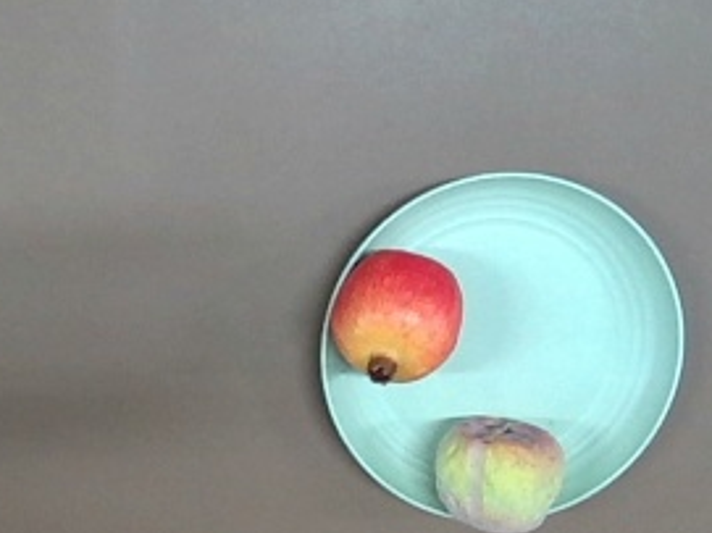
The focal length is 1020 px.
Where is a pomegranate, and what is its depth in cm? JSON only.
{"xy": [398, 311], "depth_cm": 55.4}
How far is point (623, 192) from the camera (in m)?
0.621
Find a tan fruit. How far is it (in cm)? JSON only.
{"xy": [497, 471], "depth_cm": 59.2}
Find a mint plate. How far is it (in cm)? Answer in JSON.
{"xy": [571, 321], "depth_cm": 63.5}
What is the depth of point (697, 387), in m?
0.648
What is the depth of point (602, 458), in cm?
64.1
